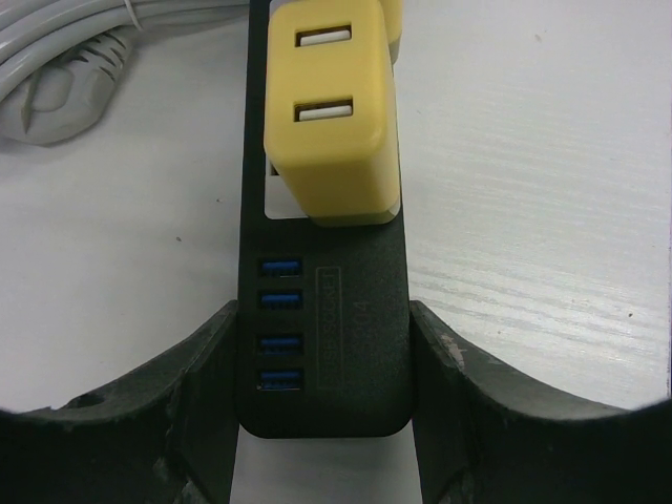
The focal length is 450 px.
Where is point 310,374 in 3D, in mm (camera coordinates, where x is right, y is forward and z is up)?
(-7, 121, -33)

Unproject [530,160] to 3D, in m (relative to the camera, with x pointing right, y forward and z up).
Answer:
(0.072, 0.168, 0.034)

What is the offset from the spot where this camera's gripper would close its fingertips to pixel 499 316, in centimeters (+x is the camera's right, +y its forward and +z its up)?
(5.8, 0.3, -0.2)

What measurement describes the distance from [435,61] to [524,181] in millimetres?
61

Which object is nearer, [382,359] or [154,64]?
[382,359]

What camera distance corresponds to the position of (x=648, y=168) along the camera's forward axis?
16.4cm

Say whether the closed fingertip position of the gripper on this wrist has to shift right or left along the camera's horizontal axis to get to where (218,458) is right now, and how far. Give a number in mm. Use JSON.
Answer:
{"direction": "left", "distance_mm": 24}

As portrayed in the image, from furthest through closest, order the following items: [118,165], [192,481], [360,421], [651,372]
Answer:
1. [118,165]
2. [651,372]
3. [360,421]
4. [192,481]

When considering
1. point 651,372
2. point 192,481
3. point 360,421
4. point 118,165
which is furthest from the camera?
point 118,165

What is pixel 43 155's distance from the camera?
184 mm

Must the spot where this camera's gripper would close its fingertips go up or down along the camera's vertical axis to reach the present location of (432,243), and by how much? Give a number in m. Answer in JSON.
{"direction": "up", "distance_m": 0.022}

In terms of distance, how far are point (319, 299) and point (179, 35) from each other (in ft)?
0.47

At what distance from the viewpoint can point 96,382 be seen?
0.510ft

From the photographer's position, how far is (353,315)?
4.87 inches

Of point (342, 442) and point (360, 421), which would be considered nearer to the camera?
point (360, 421)

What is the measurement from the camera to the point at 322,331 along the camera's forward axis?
0.404 ft

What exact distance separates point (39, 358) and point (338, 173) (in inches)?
5.36

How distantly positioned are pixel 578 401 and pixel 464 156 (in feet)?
0.38

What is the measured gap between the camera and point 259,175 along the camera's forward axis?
13.5 centimetres

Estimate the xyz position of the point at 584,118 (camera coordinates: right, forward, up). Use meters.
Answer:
(0.094, 0.171, 0.051)

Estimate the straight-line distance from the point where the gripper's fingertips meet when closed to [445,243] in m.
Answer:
0.05

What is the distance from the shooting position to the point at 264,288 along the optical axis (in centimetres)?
12.7

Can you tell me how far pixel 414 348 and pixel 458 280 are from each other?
0.04 metres

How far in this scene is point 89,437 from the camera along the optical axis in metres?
0.05

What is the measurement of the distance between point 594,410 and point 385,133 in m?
0.06

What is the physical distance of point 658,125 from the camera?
16.8cm

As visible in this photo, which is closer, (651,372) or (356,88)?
(356,88)
